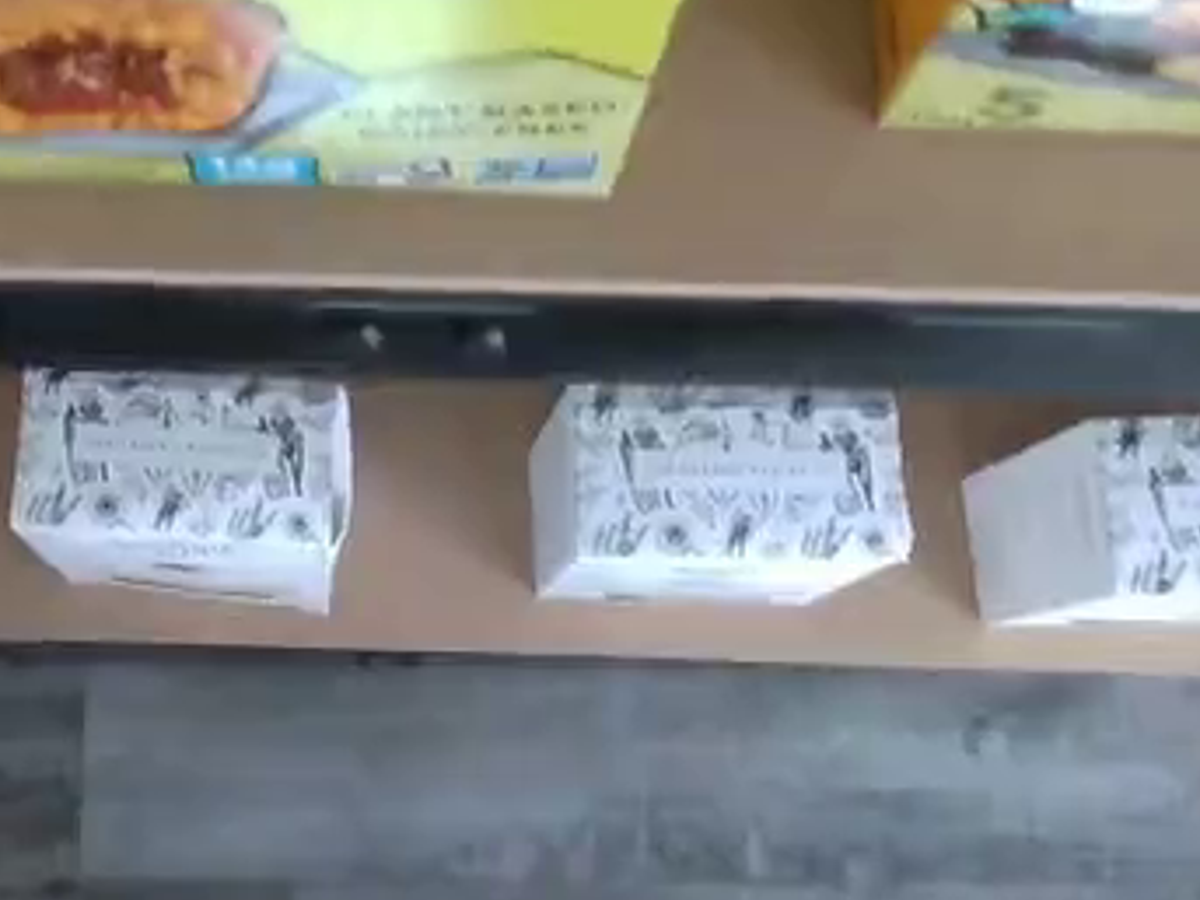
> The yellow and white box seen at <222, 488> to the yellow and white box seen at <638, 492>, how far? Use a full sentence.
Measured point to point, the yellow and white box seen at <222, 488> and the yellow and white box seen at <638, 492> are 15.5cm apart.
